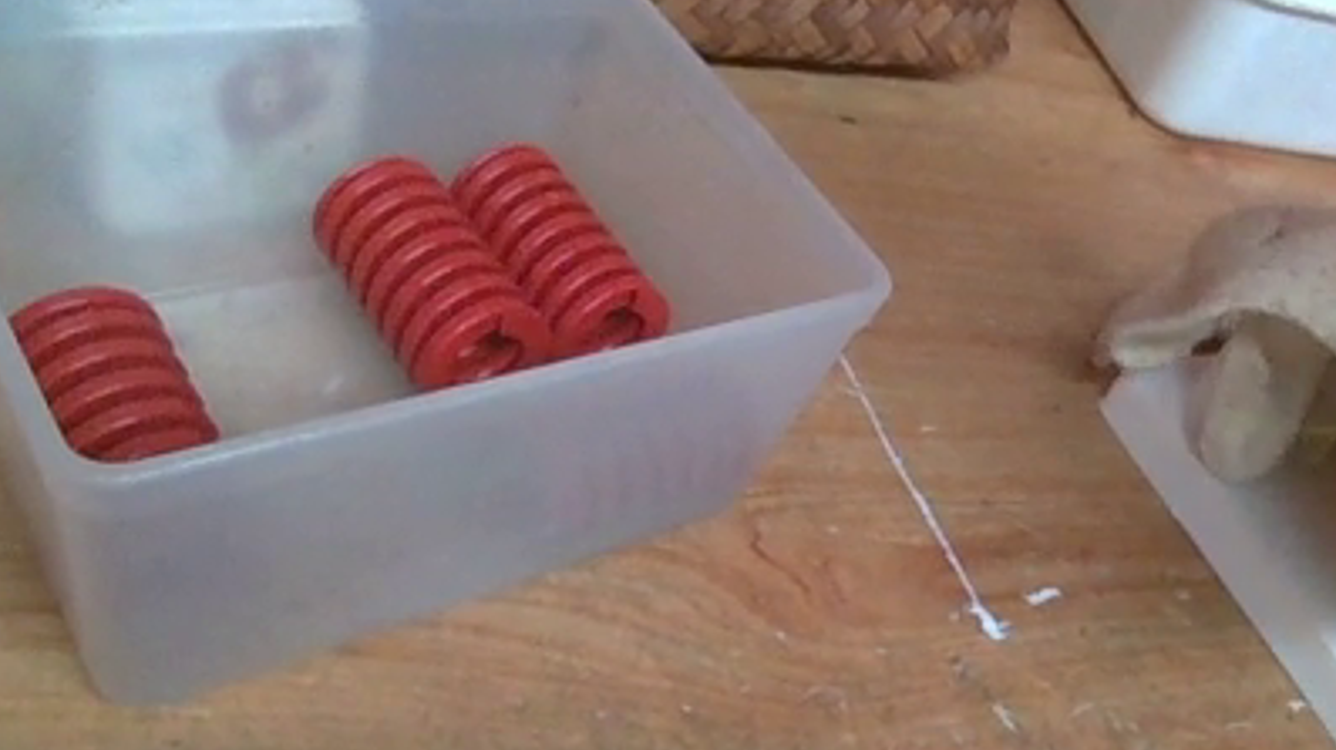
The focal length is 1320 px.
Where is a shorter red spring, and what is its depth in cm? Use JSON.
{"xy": [442, 301], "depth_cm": 26.0}
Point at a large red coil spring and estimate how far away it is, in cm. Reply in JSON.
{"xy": [597, 301], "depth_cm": 27.7}
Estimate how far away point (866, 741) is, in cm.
26.3
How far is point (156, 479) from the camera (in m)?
0.165
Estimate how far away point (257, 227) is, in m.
0.274
